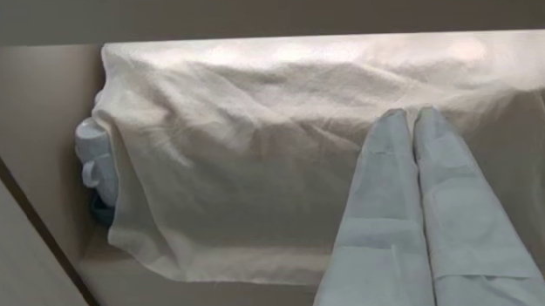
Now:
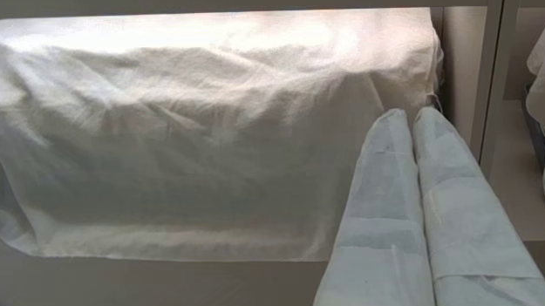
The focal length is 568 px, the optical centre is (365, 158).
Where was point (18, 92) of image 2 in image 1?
[160, 111]
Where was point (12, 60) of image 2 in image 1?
[153, 77]
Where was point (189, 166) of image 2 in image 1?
[340, 187]
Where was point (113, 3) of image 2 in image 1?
[328, 23]
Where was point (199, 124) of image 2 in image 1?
[354, 144]
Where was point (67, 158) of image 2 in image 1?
[211, 178]
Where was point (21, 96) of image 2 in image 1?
[164, 114]
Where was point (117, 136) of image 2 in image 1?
[265, 156]
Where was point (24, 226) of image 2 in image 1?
[163, 249]
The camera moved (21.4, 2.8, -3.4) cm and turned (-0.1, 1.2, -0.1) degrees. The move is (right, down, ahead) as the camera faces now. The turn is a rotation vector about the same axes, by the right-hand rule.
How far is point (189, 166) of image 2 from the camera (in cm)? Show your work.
Match in image 1: (340, 187)
Lens distortion: small
Without the rotation = (340, 187) rotated by (0.1, -1.2, 0.1) degrees = (328, 186)
Parallax in x = 328 - 189 = 139 px
Pixels from centre = 328 - 365 = -37 px
Depth = (focal length * move right - pixels from centre * move ahead) / parallax = (568 * 21.4 - (-37) * (-3.4)) / 139 = (12155.2 - 125.8) / 139 = 12029.4 / 139 = 86.5 cm
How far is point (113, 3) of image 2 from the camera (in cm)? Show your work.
Match in image 1: (328, 23)
Lens distortion: small
Without the rotation = (328, 23) rotated by (0.1, -1.2, 0.1) degrees = (316, 22)
Parallax in x = 316 - 113 = 203 px
Pixels from centre = 316 - 365 = -49 px
Depth = (focal length * move right - pixels from centre * move ahead) / parallax = (568 * 21.4 - (-49) * (-3.4)) / 203 = (12155.2 - 166.6) / 203 = 11988.6 / 203 = 59.1 cm
